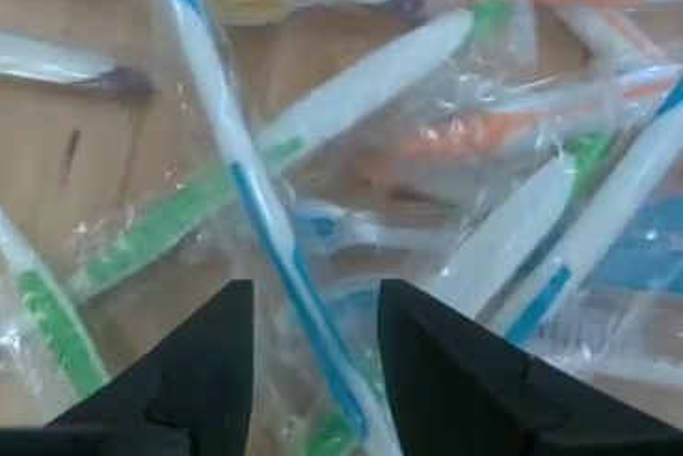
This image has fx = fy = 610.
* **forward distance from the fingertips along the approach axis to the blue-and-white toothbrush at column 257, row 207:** 27 mm
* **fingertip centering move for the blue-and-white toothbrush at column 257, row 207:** left 13 mm / up 10 mm
